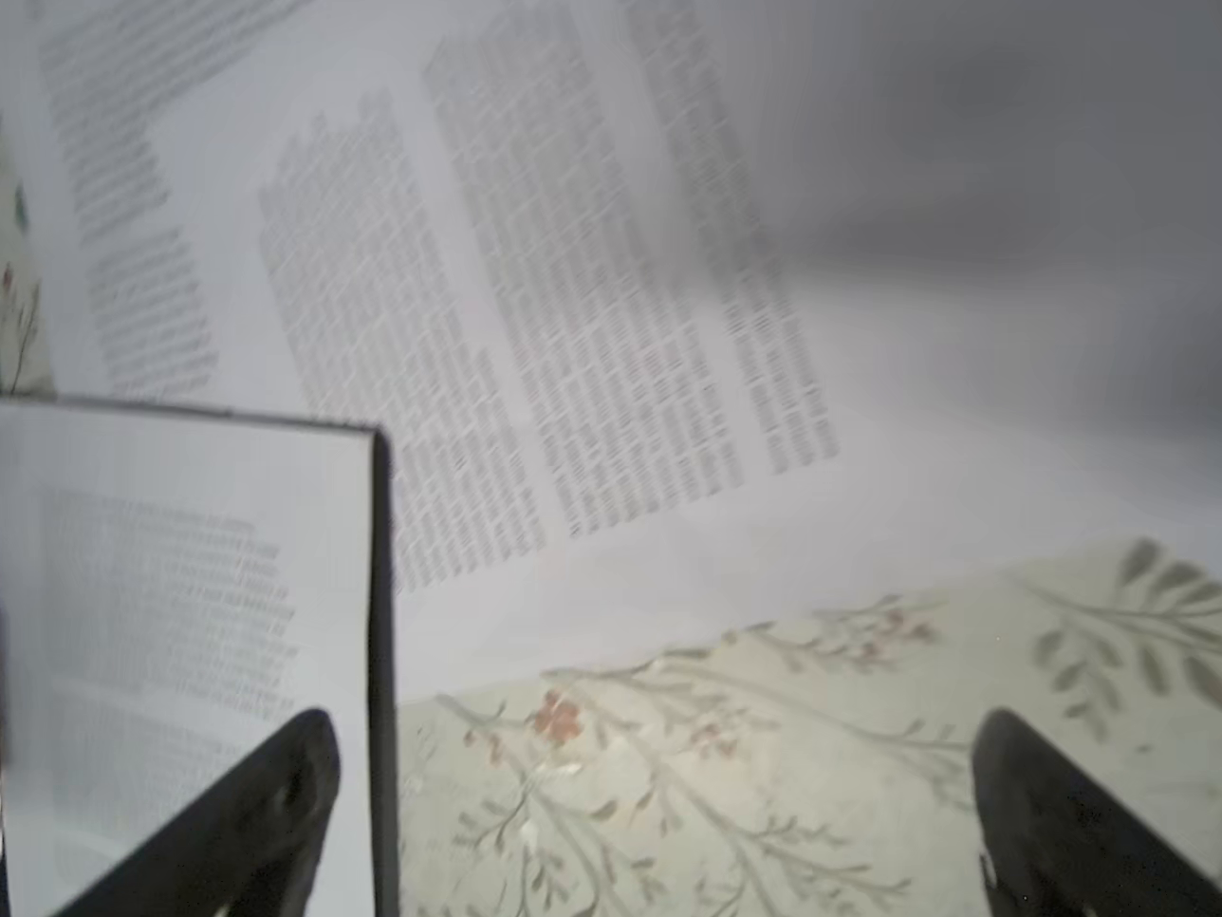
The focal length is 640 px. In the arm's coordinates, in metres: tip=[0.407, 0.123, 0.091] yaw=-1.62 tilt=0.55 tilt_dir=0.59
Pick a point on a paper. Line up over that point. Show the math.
Paper: at (731, 186)
Spot straight below the gripper: (757, 576)
Gap right in the picture ≈ -0.006 m
Gap up in the picture ≈ 0.096 m
Picture right, in the arm's axes = (cos(yaw), sin(yaw)) = (cos(-1.62), sin(-1.62)) = (-0.049, -0.999)
Picture up, in the arm's axes = (-sin(yaw), cos(yaw)) = (0.999, -0.049)
Move = gap right · picture right + gap up · picture up = -0.006 · (-0.049, -0.999) + 0.096 · (0.999, -0.049) = (0.096, 0.001) m
Goal = tip + move = (0.407, 0.123) + (0.096, 0.001) = (0.503, 0.124) m
Length of the move = √(0.096² + 0.001²) = 0.096 m
Lined up to begin with (within 0.02 m)? 0.096 ≥ 0.02, so no
